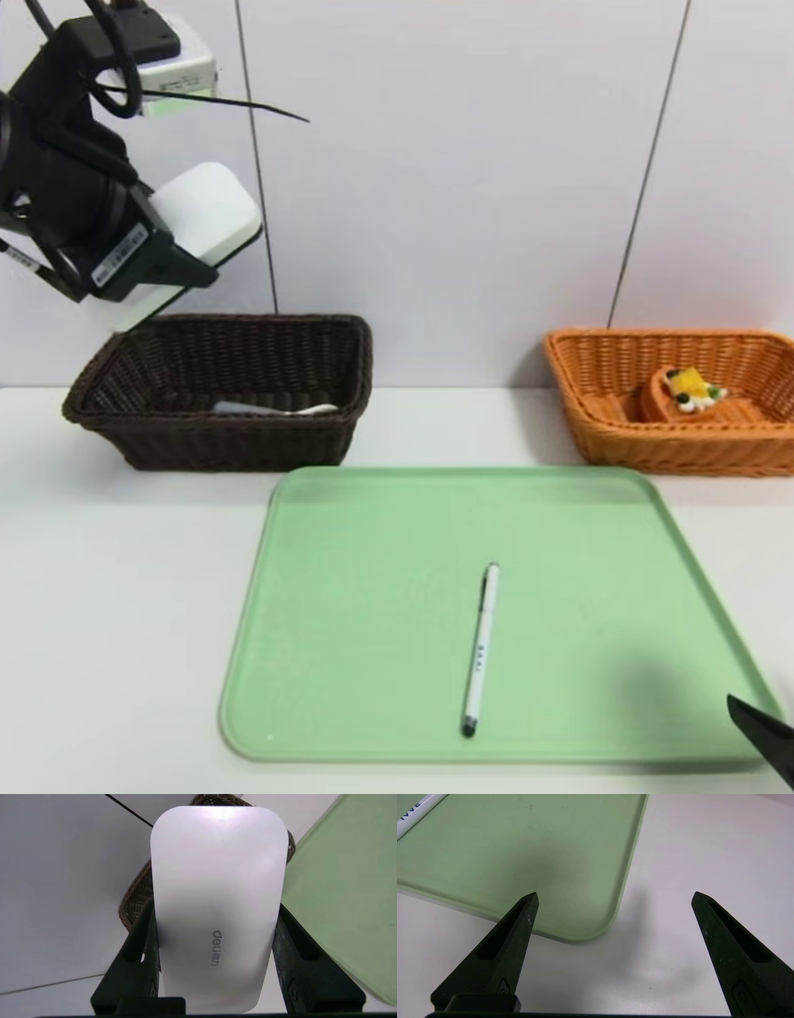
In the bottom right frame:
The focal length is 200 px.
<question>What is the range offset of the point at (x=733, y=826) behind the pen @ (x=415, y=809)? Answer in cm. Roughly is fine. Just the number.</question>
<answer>5</answer>
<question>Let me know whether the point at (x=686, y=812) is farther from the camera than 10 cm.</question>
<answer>Yes</answer>
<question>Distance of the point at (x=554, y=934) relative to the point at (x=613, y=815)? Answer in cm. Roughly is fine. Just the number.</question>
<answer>13</answer>
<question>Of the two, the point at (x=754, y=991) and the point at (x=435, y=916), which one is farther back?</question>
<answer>point at (x=435, y=916)</answer>
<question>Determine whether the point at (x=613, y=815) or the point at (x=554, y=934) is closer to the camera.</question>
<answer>point at (x=554, y=934)</answer>
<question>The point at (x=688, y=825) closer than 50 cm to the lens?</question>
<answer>Yes</answer>
